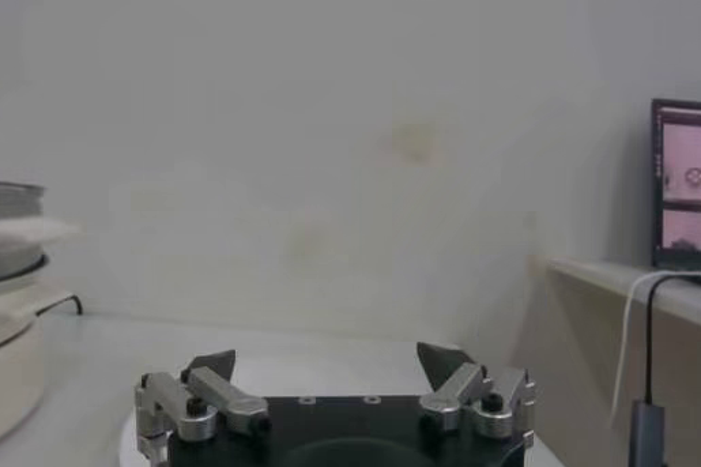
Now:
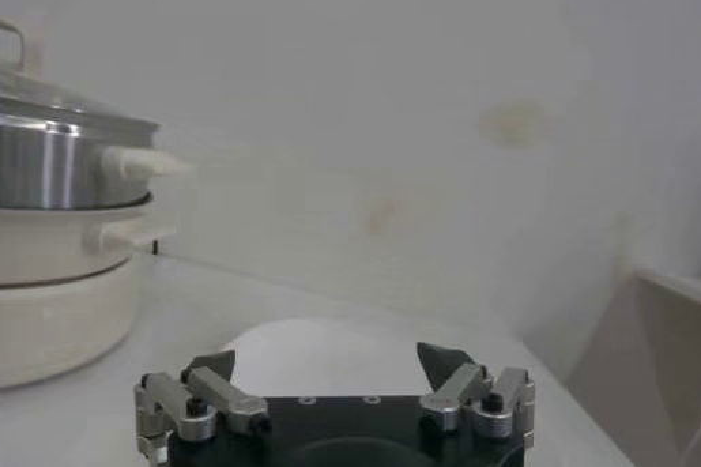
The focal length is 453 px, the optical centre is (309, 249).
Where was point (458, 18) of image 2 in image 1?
[346, 51]
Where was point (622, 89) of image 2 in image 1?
[506, 100]
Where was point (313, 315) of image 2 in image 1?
[246, 353]
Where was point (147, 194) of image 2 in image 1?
[41, 258]
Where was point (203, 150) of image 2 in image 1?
[119, 203]
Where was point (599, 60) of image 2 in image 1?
[480, 76]
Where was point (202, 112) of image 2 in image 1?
[113, 166]
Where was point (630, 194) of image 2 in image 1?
[530, 194]
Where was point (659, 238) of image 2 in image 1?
[563, 232]
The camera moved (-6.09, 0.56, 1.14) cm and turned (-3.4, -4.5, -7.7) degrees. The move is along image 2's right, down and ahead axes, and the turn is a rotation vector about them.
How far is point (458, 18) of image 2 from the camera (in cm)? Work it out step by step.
In image 1: (346, 51)
Lens distortion: small
Without the rotation = (346, 51) rotated by (3.4, 4.5, 7.7) degrees = (413, 25)
Parallax in x = 413 - 458 = -45 px
Pixels from centre = 413 - 309 = 104 px
Depth = (focal length * move right - pixels from centre * move ahead) / parallax = (453 * (-6.09) - 104 * 1.14) / (-45) = (-2758.77 - 118.56) / (-45) = -2877.33 / (-45) = 63.9 cm
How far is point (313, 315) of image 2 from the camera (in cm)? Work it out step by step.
In image 1: (246, 353)
Lens distortion: small
Without the rotation = (246, 353) rotated by (3.4, 4.5, 7.7) degrees = (271, 318)
Parallax in x = 271 - 313 = -42 px
Pixels from centre = 271 - 309 = -38 px
Depth = (focal length * move right - pixels from centre * move ahead) / parallax = (453 * (-6.09) - (-38) * 1.14) / (-42) = (-2758.77 - (-43.32)) / (-42) = -2715.45 / (-42) = 64.7 cm
